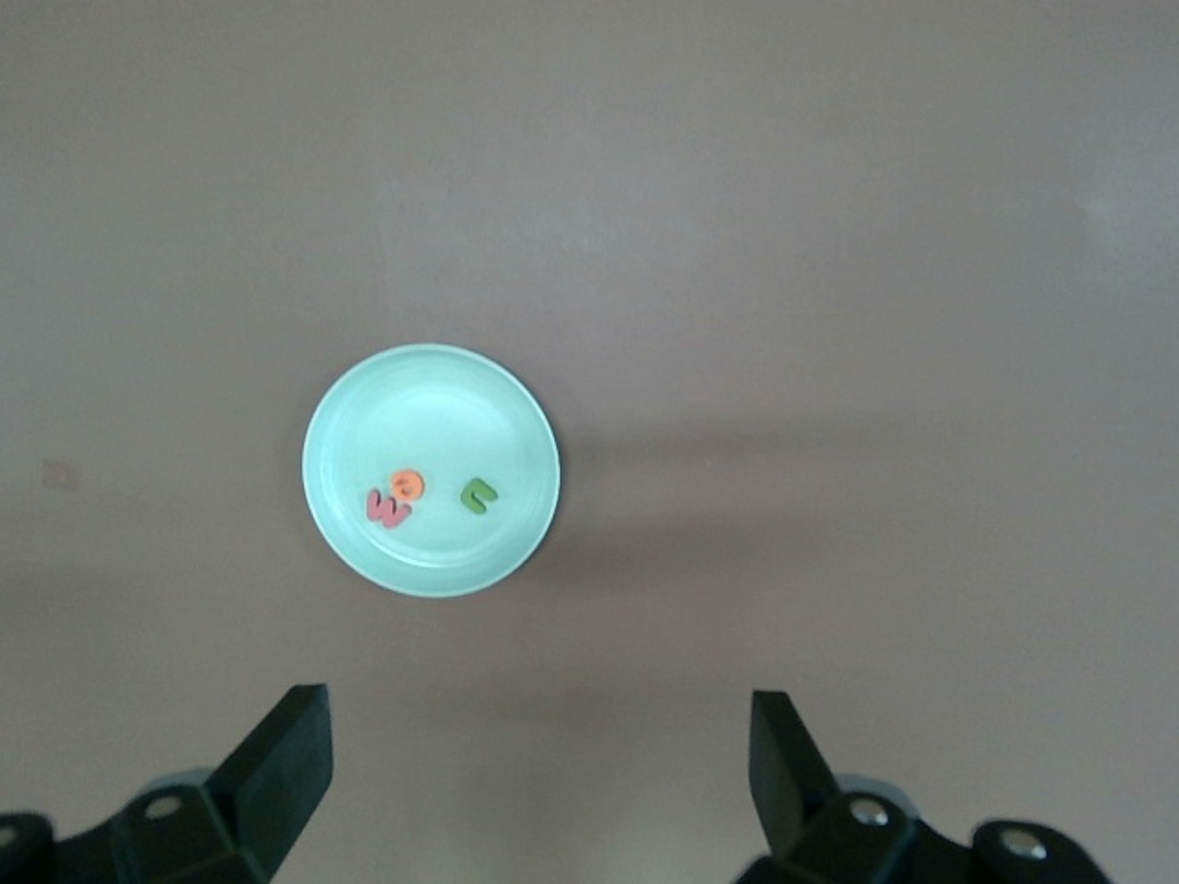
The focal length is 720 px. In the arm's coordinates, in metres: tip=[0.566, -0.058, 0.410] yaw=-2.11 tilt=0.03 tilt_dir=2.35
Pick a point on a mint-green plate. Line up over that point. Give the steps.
Mint-green plate: at (439, 413)
Going straight down, the gripper lands at: (579, 445)
Gap right in the picture: about -0.110 m
Gap up in the picture: about 0.028 m
Picture right, in the arm's axes = (cos(yaw), sin(yaw)) = (cos(-2.11), sin(-2.11)) = (-0.513, -0.858)
Picture up, in the arm's axes = (-sin(yaw), cos(yaw)) = (0.858, -0.513)
Move = gap right * picture right + gap up * picture up = -0.110 * (-0.513, -0.858) + 0.028 * (0.858, -0.513) = (0.080, 0.080) m
New position = tip + move = (0.566, -0.058) + (0.080, 0.080) = (0.646, 0.022) m
Distance to move = sqrt(0.080^2 + 0.080^2) = 0.113 m
Lined up to begin with (within 0.02 m)? 0.113 >= 0.02, so no
